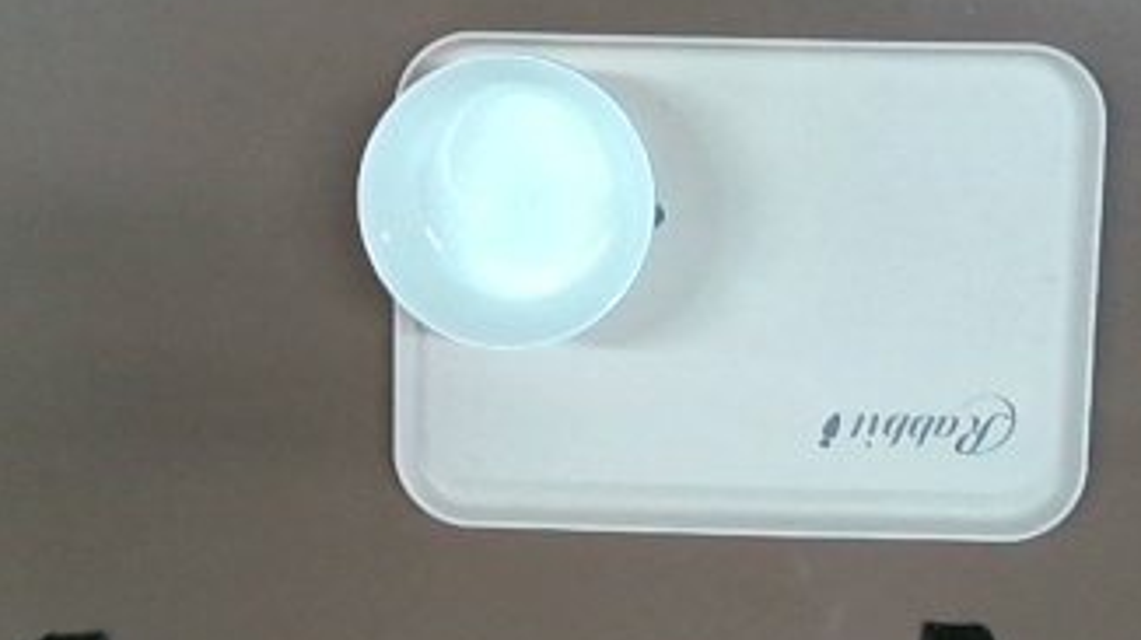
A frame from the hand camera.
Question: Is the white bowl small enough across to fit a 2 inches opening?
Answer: Nope.

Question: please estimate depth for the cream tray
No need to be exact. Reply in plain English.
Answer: Somewhere near 24 inches.

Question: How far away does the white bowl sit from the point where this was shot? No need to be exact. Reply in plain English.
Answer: Somewhere near 23 inches.

